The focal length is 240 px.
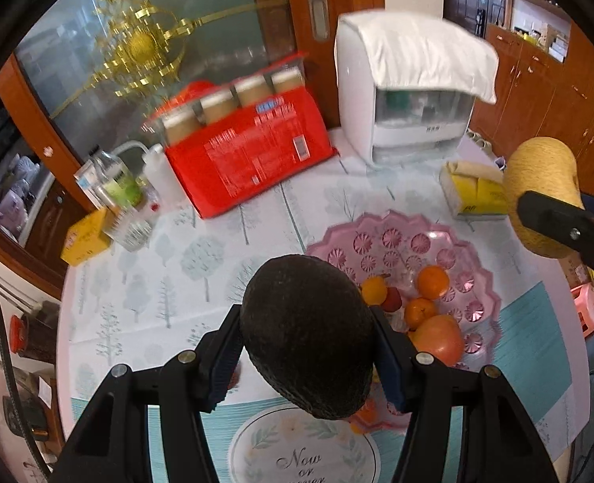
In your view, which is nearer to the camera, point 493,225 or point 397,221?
point 397,221

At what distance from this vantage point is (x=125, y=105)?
38.3cm

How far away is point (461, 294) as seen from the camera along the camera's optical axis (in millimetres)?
272

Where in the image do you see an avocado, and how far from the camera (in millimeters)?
(307, 332), 76 millimeters

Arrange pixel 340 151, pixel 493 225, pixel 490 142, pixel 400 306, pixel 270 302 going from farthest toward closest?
pixel 490 142 → pixel 340 151 → pixel 493 225 → pixel 400 306 → pixel 270 302

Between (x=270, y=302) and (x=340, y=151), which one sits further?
(x=340, y=151)

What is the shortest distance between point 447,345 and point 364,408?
113 millimetres

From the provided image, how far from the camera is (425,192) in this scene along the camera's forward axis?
41.0cm

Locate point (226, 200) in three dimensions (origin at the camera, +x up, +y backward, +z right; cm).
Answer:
(7.2, -41.3, -12.4)

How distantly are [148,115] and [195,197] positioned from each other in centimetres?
27.1

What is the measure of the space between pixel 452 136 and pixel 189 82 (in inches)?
21.65

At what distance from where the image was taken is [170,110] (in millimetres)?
317

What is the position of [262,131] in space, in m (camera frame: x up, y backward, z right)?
(0.183, -0.375, -0.058)

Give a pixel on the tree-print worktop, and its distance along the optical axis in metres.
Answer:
[185,265], 0.400 metres

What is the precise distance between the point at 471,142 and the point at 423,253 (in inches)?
16.73

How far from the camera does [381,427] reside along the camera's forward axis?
0.600 ft

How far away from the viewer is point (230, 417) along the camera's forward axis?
0.262 meters

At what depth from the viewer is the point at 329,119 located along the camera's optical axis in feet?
1.720

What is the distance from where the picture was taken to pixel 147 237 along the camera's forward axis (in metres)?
0.446
